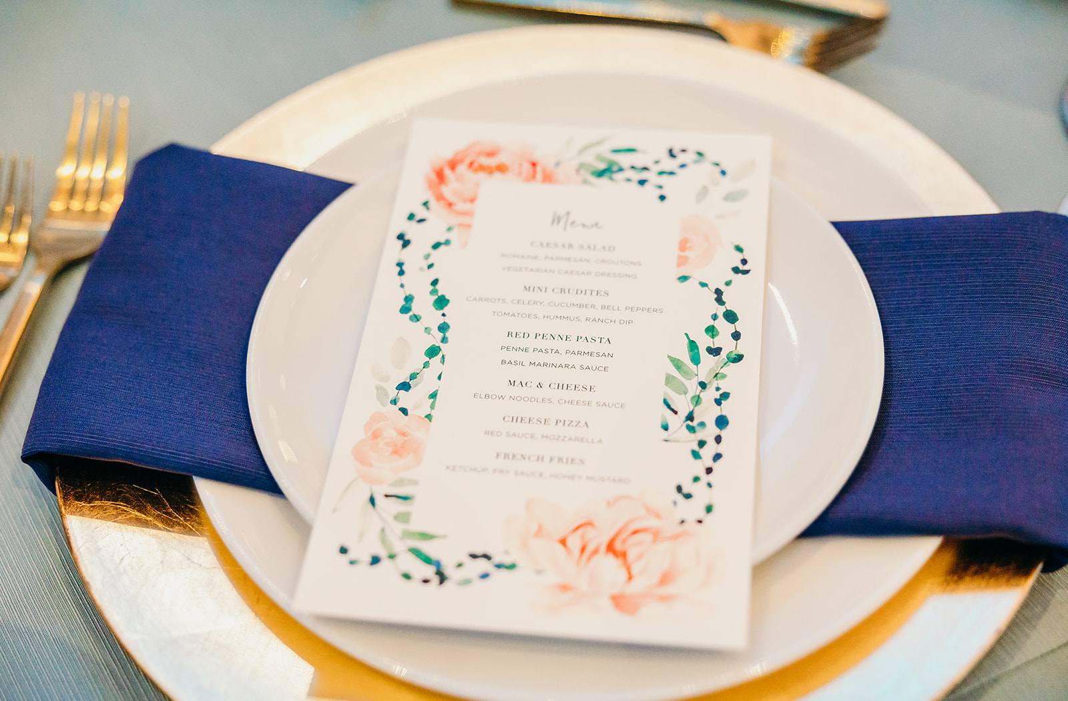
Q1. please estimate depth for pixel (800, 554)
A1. 0.247 meters

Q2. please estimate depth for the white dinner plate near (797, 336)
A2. 0.274 meters

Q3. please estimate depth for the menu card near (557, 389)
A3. 0.270 meters

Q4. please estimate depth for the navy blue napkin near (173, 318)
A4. 0.289 meters

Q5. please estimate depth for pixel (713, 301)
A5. 0.281 meters

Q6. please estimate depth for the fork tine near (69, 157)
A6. 0.373 meters

